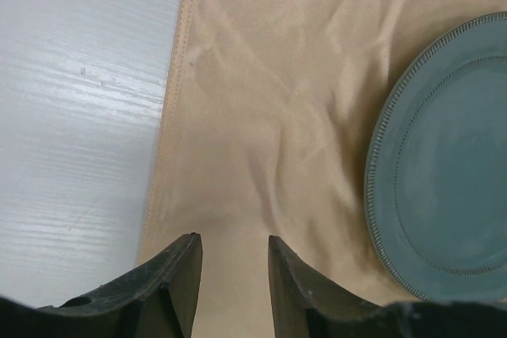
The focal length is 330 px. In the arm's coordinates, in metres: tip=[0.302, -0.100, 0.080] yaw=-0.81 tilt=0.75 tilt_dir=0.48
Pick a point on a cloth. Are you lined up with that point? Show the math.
Cloth: pixel (281, 84)
Where the gripper would land if lowered straight down: (211, 210)
Gap right in the image ~ 0.046 m
Gap up in the image ~ 0.082 m
Image right, in the arm's axes = (cos(yaw), sin(yaw)) = (cos(-0.81), sin(-0.81)) = (0.689, -0.724)
Image up, in the arm's axes = (-sin(yaw), cos(yaw)) = (0.724, 0.689)
Move = gap right * image right + gap up * image up = 0.046 * (0.689, -0.724) + 0.082 * (0.724, 0.689) = (0.091, 0.023) m
Goal = tip + move = (0.302, -0.100) + (0.091, 0.023) = (0.393, -0.077) m
Length of the move = sqrt(0.091**2 + 0.023**2) = 0.094 m
Lined up (within 0.02 m)? 0.094 >= 0.02, so no
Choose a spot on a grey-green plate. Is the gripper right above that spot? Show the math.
Grey-green plate: pixel (435, 190)
Where the gripper would land if lowered straight down: (211, 210)
Gap right in the image ~ 0.171 m
Gap up in the image ~ 0.010 m
Image right, in the arm's axes = (cos(yaw), sin(yaw)) = (cos(-0.81), sin(-0.81)) = (0.689, -0.724)
Image up, in the arm's axes = (-sin(yaw), cos(yaw)) = (0.724, 0.689)
Move = gap right * image right + gap up * image up = 0.171 * (0.689, -0.724) + 0.010 * (0.724, 0.689) = (0.125, -0.117) m
Goal = tip + move = (0.302, -0.100) + (0.125, -0.117) = (0.427, -0.217) m
Length of the move = sqrt(0.125**2 + (-0.117)**2) = 0.171 m
Lined up (within 0.02 m)? 0.171 >= 0.02, so no
